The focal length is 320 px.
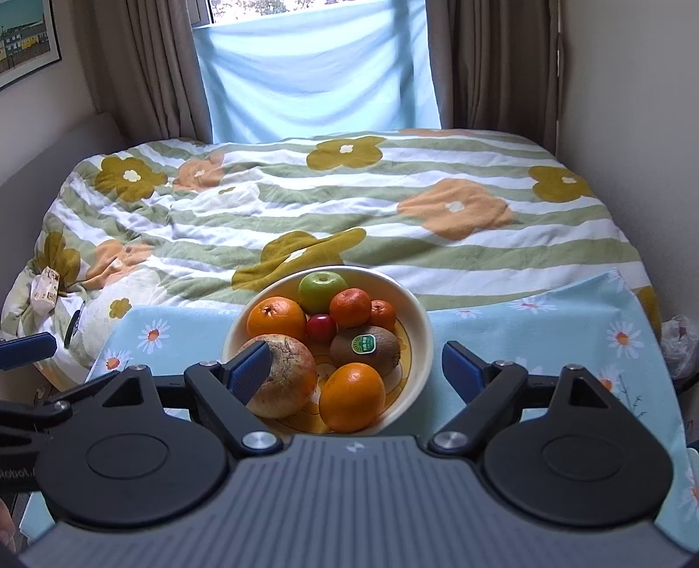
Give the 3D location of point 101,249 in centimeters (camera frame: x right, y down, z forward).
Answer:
(-81.0, -6.1, 81.7)

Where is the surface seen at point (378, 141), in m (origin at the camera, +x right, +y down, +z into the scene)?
(0.087, -0.448, 1.089)

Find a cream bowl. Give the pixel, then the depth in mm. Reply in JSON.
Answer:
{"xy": [416, 309], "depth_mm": 308}

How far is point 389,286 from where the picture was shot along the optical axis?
337 mm

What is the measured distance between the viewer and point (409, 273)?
0.645 meters

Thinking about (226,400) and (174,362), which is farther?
(174,362)

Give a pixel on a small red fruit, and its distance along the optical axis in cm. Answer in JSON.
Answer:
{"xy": [321, 328], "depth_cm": 30.1}

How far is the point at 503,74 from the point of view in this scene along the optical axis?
1.078 meters

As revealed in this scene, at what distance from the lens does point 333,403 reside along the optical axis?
231 millimetres

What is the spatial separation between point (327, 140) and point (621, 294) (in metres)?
1.099

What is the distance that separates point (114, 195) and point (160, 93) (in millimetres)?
614

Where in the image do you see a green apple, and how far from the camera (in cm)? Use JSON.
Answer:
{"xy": [322, 289], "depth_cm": 31.9}

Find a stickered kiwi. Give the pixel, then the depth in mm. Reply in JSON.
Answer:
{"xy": [365, 352], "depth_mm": 271}

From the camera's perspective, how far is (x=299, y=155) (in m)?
1.092

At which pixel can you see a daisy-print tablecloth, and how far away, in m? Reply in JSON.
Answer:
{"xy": [546, 332], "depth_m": 0.302}

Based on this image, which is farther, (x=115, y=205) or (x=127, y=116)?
(x=127, y=116)

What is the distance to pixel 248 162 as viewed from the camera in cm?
108.8

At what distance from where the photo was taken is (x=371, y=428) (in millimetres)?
228

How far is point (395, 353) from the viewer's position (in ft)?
0.911

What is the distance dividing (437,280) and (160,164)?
4.065ft

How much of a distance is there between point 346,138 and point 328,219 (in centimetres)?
48.5

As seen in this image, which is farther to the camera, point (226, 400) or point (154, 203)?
point (154, 203)

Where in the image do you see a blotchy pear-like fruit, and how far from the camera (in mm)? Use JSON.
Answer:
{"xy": [288, 380], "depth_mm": 235}
